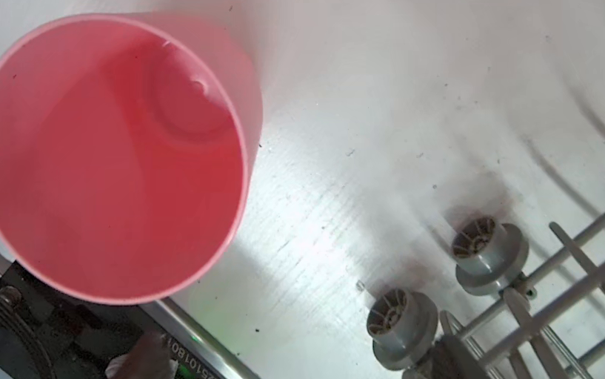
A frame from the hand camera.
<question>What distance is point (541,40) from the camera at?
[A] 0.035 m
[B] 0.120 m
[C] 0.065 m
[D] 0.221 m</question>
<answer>[D] 0.221 m</answer>
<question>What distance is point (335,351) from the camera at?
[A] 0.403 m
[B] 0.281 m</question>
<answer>[B] 0.281 m</answer>
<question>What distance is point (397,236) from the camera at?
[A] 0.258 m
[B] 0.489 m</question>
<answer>[A] 0.258 m</answer>
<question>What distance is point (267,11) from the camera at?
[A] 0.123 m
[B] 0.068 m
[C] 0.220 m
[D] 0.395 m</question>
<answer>[C] 0.220 m</answer>
